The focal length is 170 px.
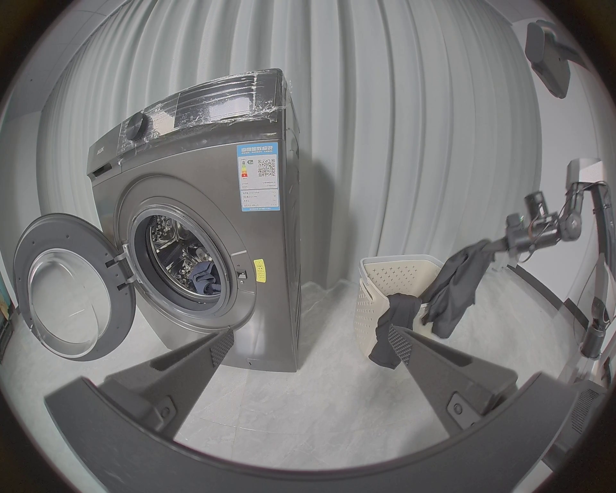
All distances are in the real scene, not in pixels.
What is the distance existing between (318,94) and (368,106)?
0.240 m

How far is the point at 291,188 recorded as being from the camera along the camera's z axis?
1.024 feet

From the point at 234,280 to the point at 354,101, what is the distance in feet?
2.980

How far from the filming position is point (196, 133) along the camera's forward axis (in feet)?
0.691

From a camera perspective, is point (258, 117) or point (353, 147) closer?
point (258, 117)

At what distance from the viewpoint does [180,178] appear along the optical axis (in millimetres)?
246

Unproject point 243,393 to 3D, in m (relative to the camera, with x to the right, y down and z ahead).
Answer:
(-0.228, 0.522, 0.449)

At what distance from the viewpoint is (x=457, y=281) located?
0.341 metres

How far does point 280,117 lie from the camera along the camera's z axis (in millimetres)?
210

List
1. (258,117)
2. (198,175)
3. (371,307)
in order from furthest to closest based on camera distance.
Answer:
(371,307), (198,175), (258,117)

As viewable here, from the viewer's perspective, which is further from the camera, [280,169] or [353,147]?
[353,147]

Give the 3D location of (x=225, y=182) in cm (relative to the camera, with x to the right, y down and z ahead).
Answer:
(-13.7, -10.7, 25.1)

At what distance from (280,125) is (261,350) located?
0.569m

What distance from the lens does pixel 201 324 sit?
42.7 centimetres

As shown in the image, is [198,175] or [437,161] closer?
[198,175]

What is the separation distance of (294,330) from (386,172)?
763 mm

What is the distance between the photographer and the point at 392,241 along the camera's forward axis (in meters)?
0.894

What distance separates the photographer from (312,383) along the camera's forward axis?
0.500m

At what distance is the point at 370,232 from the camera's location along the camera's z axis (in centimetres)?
85.2

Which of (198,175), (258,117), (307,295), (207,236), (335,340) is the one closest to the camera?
(258,117)

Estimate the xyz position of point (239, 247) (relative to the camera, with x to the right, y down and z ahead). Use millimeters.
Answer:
(-132, 4, 310)

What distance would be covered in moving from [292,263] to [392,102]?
84.5 centimetres
